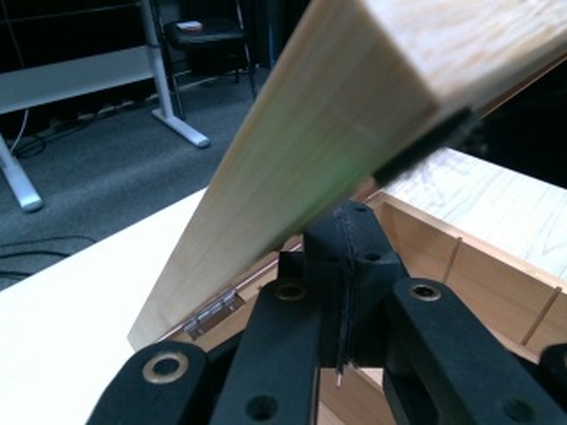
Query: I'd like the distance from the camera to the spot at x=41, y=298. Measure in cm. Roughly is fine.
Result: 35cm
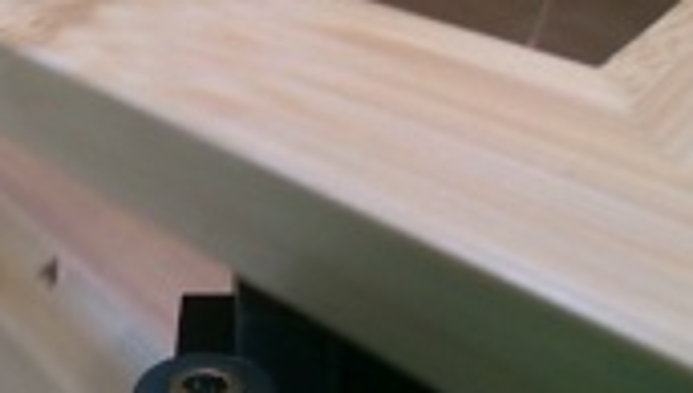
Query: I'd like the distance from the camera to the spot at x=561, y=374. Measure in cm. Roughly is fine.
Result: 6cm
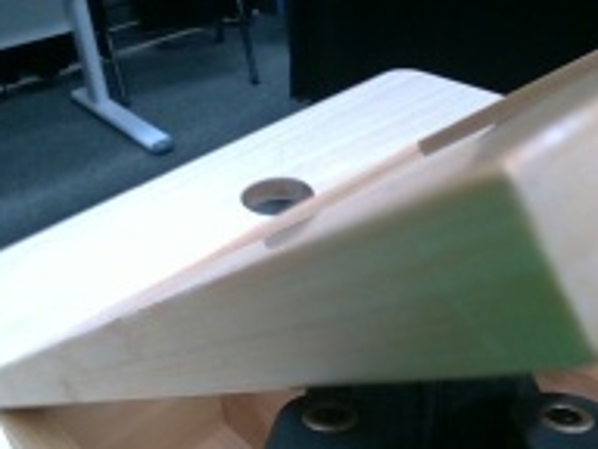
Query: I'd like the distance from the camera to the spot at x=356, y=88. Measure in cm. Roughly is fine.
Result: 62cm
